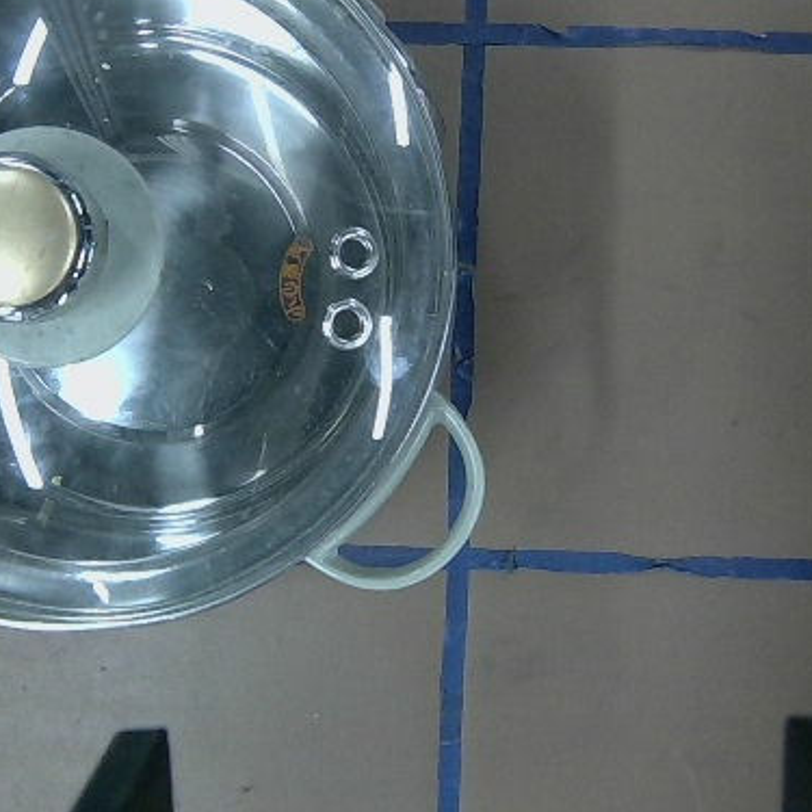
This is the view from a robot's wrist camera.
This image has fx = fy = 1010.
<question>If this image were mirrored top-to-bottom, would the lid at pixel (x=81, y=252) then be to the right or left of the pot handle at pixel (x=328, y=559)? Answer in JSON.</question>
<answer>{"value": "left"}</answer>
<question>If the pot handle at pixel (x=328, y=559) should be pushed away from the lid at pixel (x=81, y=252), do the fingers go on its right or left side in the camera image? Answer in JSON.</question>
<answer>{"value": "left"}</answer>
